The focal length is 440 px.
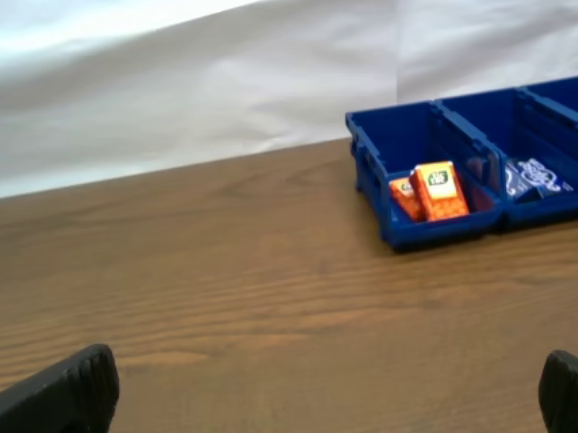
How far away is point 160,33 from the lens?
0.532 m

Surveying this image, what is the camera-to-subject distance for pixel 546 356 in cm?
27.4

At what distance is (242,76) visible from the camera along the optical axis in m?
0.567

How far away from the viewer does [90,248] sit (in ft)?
1.568

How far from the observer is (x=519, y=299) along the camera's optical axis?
1.045 ft

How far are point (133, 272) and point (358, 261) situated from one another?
21.3 centimetres

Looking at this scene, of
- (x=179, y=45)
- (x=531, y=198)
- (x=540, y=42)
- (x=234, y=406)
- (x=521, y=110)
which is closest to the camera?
(x=234, y=406)

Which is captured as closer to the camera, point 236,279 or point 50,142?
point 236,279

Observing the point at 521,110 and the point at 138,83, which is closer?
the point at 521,110

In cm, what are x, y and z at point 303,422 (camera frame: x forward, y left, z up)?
(26.7, -1.0, -12.6)

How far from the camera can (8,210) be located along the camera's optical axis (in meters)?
0.588

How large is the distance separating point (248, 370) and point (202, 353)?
0.041 meters

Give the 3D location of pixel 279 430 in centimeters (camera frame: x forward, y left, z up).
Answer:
(26.5, 0.5, -12.9)

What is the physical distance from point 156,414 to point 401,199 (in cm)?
27.2

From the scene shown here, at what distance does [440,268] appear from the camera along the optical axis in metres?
0.362

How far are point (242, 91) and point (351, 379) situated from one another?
409 mm

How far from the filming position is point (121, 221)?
51.8cm

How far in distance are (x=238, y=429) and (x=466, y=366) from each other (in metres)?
0.150

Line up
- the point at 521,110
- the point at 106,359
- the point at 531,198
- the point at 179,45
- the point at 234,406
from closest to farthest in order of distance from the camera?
the point at 106,359 < the point at 234,406 < the point at 531,198 < the point at 521,110 < the point at 179,45

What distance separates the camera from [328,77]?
578 millimetres

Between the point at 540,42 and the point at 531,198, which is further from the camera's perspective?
the point at 540,42

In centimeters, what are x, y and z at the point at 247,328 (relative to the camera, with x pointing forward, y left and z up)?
(34.3, 3.2, -8.6)

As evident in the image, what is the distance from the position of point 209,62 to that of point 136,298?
31.1 cm
